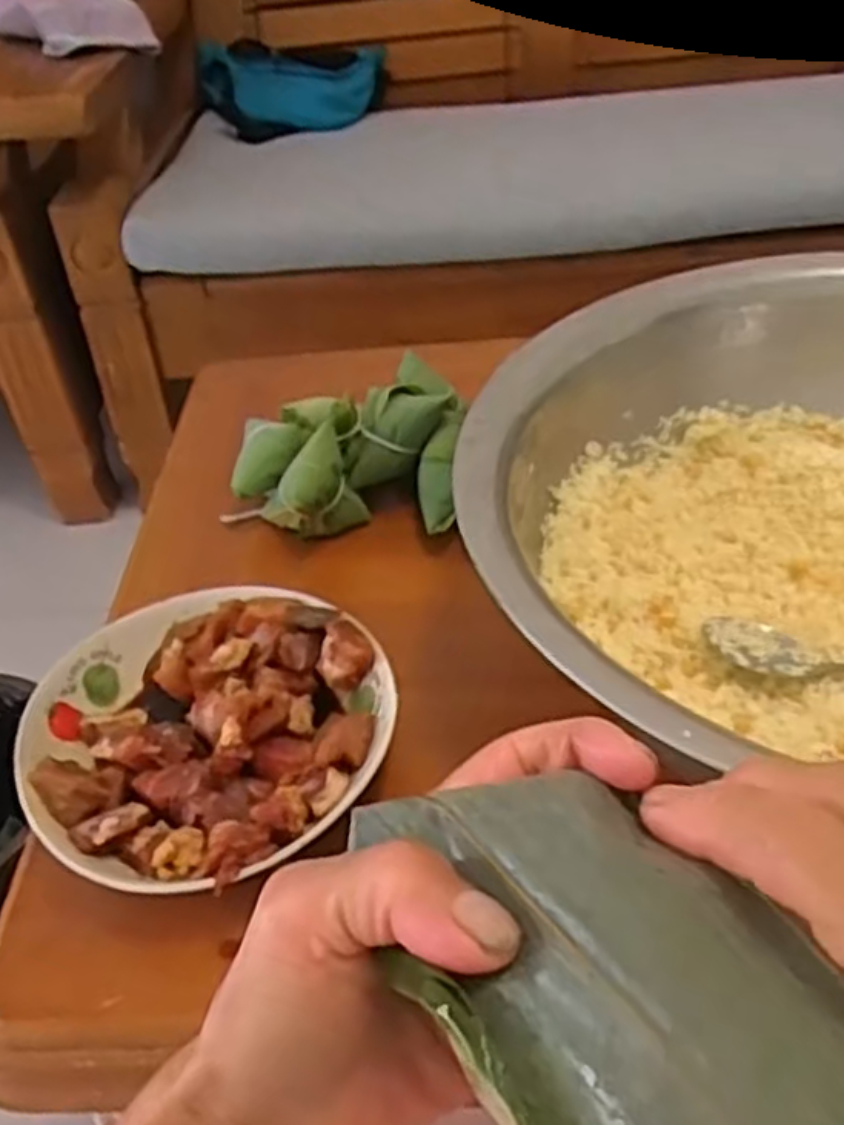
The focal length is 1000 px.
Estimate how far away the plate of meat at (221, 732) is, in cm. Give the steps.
Endpoints: (16, 739), (391, 739)
Actual size: about 18.2 cm
Size in the image = 391 - 16 = 375 px
Distance = focal length * actual size / size in the image = 1000 * 18.2 / 375 = 48.5 cm
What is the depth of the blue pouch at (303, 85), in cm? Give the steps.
Endpoints: (199, 91), (384, 91)
Actual size: about 26.7 cm
Size in the image = 384 - 199 = 185 px
Distance = focal length * actual size / size in the image = 1000 * 26.7 / 185 = 144.3 cm
